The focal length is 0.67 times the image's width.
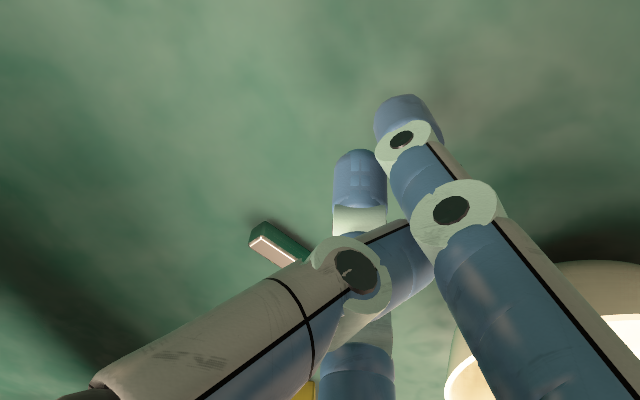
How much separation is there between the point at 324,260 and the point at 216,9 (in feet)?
0.345

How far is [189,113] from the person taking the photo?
0.575 feet

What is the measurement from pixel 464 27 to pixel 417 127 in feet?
0.176

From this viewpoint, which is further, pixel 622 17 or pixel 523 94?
pixel 523 94

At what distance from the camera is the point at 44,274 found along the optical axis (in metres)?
0.262

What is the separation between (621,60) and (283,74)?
0.380 feet

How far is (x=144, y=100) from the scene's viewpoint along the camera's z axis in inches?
6.80

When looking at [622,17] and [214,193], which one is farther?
[214,193]

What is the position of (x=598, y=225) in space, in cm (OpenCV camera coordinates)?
(12.7, 1.2, 19.9)

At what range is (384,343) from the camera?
0.112m

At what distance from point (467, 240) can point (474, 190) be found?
1.3 centimetres

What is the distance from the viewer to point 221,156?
0.189 metres

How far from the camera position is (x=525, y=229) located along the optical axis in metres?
0.205

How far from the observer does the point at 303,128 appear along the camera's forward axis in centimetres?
17.6

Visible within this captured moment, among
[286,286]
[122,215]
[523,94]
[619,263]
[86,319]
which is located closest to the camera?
[286,286]

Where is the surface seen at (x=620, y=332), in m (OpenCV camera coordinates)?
(0.162, 0.071, 0.235)

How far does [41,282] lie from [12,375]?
0.167 meters

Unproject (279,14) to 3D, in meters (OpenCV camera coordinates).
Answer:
(-0.014, -0.062, 0.146)

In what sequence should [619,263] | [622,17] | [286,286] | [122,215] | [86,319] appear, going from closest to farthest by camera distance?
[286,286] → [622,17] → [619,263] → [122,215] → [86,319]

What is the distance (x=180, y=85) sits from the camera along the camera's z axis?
0.167 metres

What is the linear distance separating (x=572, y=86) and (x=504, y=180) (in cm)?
4.6

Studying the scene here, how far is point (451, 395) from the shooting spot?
0.212m

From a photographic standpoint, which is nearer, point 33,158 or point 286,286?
point 286,286
